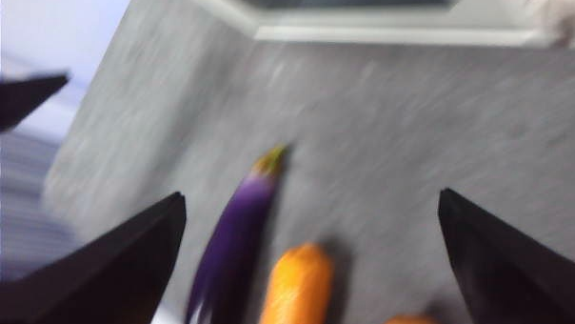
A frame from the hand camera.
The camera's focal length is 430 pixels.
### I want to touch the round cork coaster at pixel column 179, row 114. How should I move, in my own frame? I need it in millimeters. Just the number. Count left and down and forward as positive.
round cork coaster not found

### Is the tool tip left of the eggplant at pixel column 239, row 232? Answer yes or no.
no

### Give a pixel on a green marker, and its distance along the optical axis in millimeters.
not in view

